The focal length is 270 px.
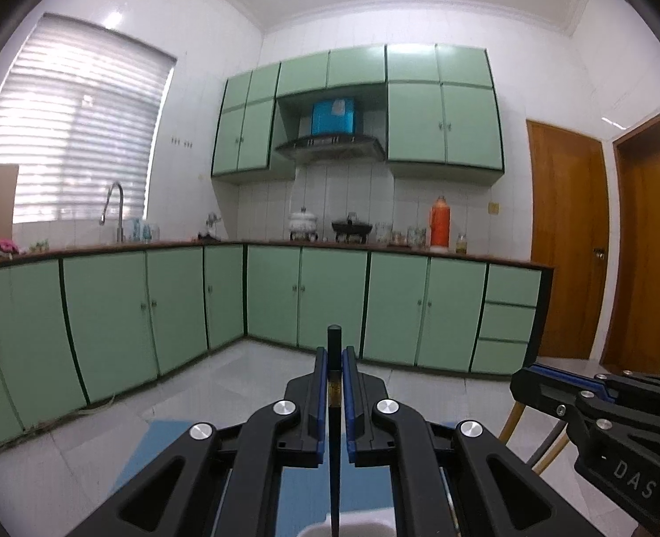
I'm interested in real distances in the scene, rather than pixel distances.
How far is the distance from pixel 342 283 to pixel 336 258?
0.164 m

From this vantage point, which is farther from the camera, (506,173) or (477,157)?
(506,173)

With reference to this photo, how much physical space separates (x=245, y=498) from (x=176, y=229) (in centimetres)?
222.4

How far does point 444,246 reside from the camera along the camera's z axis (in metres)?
1.535

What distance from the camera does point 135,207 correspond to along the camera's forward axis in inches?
59.04

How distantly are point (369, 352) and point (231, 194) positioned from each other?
75.99 inches

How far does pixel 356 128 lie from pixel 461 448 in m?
2.232

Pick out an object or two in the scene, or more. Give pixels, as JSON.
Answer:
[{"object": "white cup", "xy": [316, 536]}, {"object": "black chopstick", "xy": [334, 470]}]

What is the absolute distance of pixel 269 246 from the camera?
1.880m

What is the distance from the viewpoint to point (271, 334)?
6.401 feet

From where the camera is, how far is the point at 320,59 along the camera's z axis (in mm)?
1710

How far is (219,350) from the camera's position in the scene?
5.849 feet

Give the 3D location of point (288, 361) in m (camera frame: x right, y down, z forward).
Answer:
(-0.278, 0.615, 1.706)

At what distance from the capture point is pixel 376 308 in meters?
1.648

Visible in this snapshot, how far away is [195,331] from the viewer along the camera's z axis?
1.509 meters

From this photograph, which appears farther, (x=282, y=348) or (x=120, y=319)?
(x=282, y=348)

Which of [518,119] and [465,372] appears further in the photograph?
[518,119]

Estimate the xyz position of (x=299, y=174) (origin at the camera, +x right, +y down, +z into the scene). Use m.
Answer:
(-0.273, -0.847, 2.337)
